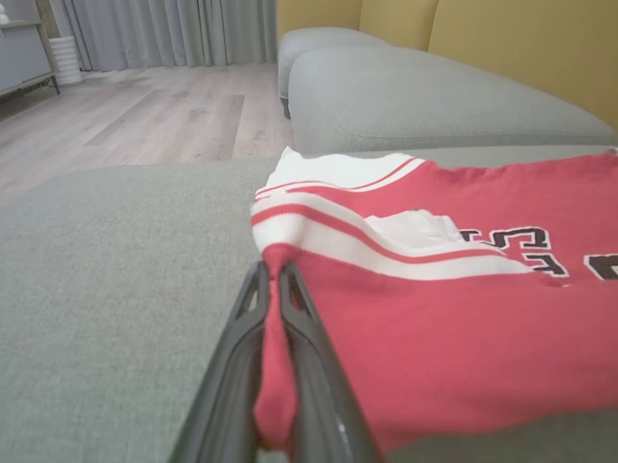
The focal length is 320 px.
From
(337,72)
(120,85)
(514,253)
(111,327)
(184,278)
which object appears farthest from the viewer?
(120,85)

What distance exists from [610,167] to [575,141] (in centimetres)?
36.1

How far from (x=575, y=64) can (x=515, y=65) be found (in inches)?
8.43

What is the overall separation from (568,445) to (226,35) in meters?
3.73

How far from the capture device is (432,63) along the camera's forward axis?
1000mm

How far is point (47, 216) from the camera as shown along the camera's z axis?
264 mm

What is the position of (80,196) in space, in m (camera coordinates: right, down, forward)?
(-0.233, -0.037, 0.297)

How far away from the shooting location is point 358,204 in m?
0.26

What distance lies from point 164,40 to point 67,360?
3.75 m

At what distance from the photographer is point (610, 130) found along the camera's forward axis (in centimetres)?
63.8

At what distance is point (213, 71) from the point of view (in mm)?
2925

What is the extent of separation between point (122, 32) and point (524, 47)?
3473 mm

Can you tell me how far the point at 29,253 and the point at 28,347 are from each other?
10.2 cm

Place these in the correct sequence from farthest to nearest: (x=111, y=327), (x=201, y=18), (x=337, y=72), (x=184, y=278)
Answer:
1. (x=201, y=18)
2. (x=337, y=72)
3. (x=184, y=278)
4. (x=111, y=327)

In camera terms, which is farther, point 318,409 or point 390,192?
point 390,192

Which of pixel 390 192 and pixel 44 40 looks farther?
pixel 44 40

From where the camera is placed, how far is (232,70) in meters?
2.92

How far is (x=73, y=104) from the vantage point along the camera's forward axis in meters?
1.99

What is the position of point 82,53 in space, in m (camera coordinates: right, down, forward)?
(-2.286, -1.816, 2.943)

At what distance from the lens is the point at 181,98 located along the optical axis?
208.9cm

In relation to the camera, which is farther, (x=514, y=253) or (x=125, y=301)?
(x=514, y=253)

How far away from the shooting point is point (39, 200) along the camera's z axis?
29.3 centimetres

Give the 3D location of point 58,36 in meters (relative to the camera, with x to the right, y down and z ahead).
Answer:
(-2.092, -1.648, 2.400)
